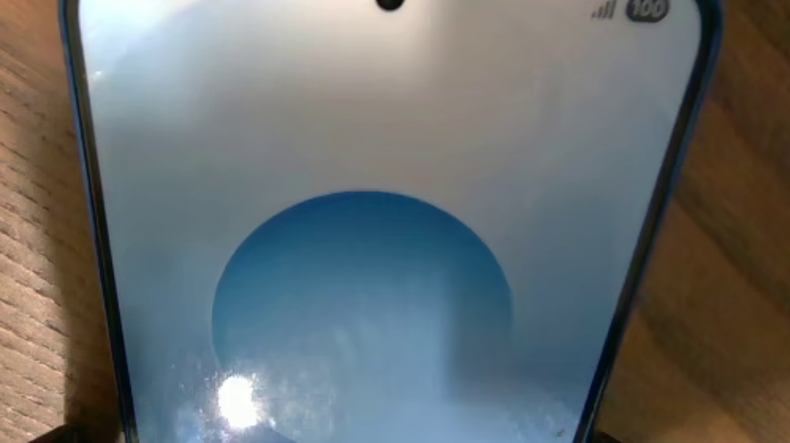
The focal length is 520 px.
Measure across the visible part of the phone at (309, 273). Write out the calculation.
Real span ≈ 8.2 cm
Edges: (100, 273), (638, 273)
Apparent span = 638 - 100 = 538 px
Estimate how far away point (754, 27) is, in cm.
6.7
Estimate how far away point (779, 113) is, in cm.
7.1
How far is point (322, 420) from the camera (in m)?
0.088
